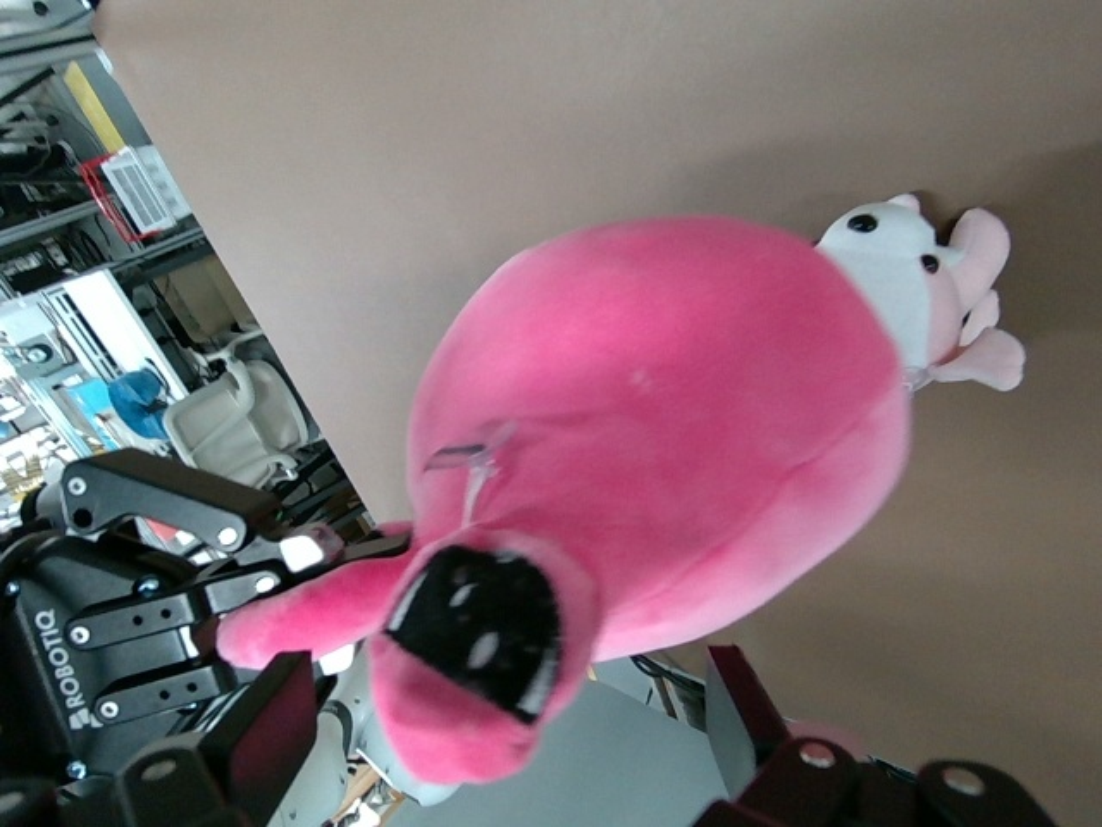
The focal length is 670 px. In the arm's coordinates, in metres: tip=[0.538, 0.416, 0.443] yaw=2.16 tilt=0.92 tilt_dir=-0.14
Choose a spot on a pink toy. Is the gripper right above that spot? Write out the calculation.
Pink toy: pixel (660, 421)
Where the gripper would land: (996, 143)
Offset right in the image: about -0.002 m
Offset up in the image: about 0.037 m, ignoring height (the point only appears below the landing spot because of the viewpoint)
Image right, in the arm's axes = (cos(yaw), sin(yaw)) = (cos(2.16), sin(2.16)) = (-0.556, 0.831)
Image up, in the arm's axes = (-sin(yaw), cos(yaw)) = (-0.831, -0.556)
Move = offset right * image right + offset up * image up = -0.002 * (-0.556, 0.831) + 0.037 * (-0.831, -0.556) = (-0.030, -0.022) m
Goal = tip + move = (0.538, 0.416) + (-0.030, -0.022) = (0.508, 0.394) m
Distance to move = sqrt((-0.030)^2 + (-0.022)^2) = 0.037 m
Lined up (within 0.02 m)? 0.037 >= 0.02, so no
